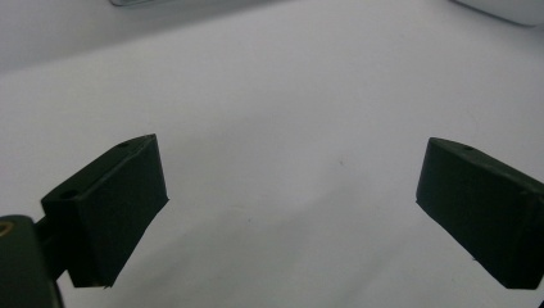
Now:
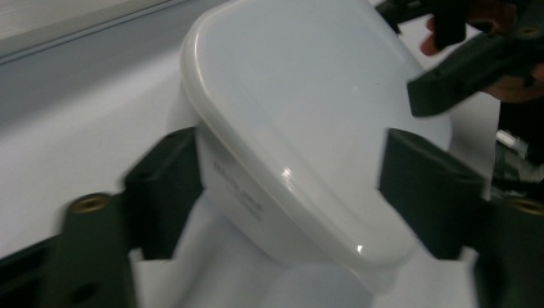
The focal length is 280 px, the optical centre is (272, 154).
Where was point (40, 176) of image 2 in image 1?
[314, 16]
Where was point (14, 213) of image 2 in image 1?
[305, 26]
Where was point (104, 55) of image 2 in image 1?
out of view
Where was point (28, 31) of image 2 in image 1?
out of view
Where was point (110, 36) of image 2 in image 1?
out of view
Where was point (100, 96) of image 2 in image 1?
out of view
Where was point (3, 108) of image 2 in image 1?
out of view
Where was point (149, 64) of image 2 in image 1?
out of view
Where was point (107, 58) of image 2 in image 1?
out of view
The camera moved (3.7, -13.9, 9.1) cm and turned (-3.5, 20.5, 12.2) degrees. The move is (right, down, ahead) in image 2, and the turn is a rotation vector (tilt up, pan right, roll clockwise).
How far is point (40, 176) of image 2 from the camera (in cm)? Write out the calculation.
Same point in image 1: (314, 16)
Lens distortion: small
Corrected for the turn = (314, 16) rotated by (3.5, -20.5, -12.2) degrees = (179, -6)
Parallax in y = -6 - 176 = -182 px
Pixels from centre = -6 - 154 = -160 px
Depth = (focal length * move down - pixels from centre * move ahead) / parallax = (280 * (-13.9) - (-160) * 9.1) / (-182) = (-3892 - (-1456)) / (-182) = -2436 / (-182) = 13.4 cm
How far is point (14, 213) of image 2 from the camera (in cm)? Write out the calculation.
Same point in image 1: (305, 26)
Lens distortion: small
Corrected for the turn = (305, 26) rotated by (3.5, -20.5, -12.2) degrees = (171, 6)
Parallax in y = 6 - 213 = -207 px
Pixels from centre = 6 - 154 = -148 px
Depth = (focal length * move down - pixels from centre * move ahead) / parallax = (280 * (-13.9) - (-148) * 9.1) / (-207) = (-3892 - (-1346.8)) / (-207) = -2545.2 / (-207) = 12.3 cm
